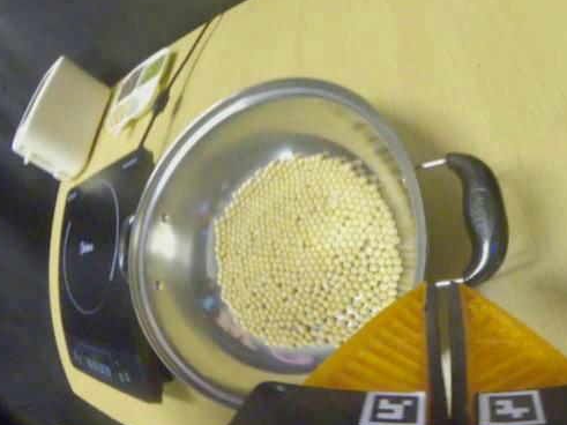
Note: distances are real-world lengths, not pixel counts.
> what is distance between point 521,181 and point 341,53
Approximately 25.2 centimetres.
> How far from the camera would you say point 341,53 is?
Roughly 36.2 centimetres.
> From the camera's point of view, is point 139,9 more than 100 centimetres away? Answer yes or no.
no
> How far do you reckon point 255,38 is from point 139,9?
Around 29.1 centimetres, point to point.
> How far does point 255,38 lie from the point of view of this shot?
Depth: 48.0 centimetres.
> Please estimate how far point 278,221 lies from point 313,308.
approx 9.1 centimetres
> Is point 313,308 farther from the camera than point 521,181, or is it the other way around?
My answer is point 313,308.
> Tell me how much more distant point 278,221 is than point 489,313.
That's about 21.6 centimetres.
